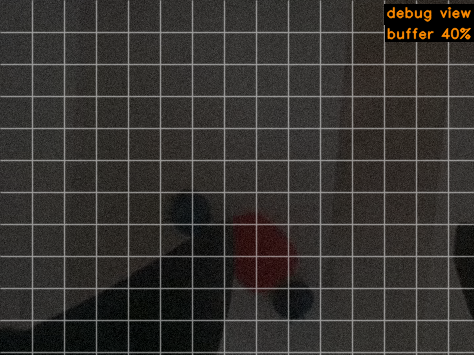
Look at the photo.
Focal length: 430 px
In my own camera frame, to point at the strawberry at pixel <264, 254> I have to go down.
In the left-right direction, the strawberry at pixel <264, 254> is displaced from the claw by 2 cm to the left.
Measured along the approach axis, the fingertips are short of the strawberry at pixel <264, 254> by 3 cm.
